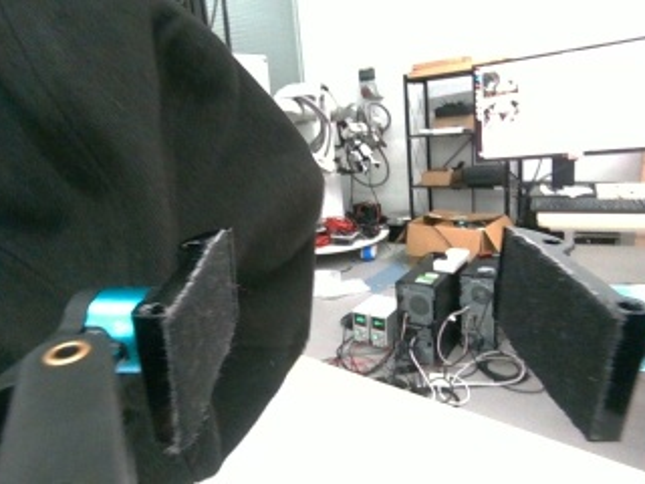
Is it the case that the surface at 462,236 is closer to the camera than the surface at 279,452? Answer: No.
Can you tell me whether the surface at 436,150 or the surface at 508,194 is closer to the camera? Answer: The surface at 508,194.
Which is farther away in this picture, the surface at 73,150 or the surface at 631,85? Answer: The surface at 631,85.
Depth to the surface at 331,319, please. Answer: 2.22 meters.
What is the distance between the surface at 279,452 and the surface at 436,150, measured point to point? Answer: 2.98 meters.
